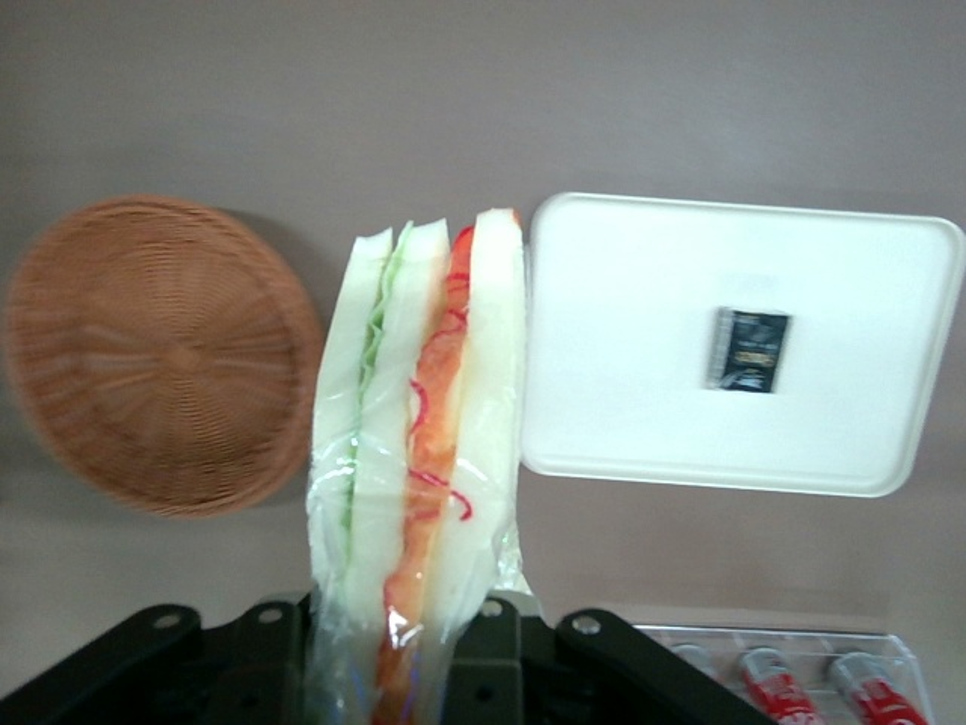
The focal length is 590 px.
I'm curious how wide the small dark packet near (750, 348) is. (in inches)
2.5
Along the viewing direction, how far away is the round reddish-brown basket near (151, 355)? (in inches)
22.0
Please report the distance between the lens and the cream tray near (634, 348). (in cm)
54.5
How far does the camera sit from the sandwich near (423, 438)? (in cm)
13.2
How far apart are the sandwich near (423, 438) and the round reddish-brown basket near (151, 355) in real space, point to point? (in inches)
20.7
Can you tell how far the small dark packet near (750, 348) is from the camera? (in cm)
53.6
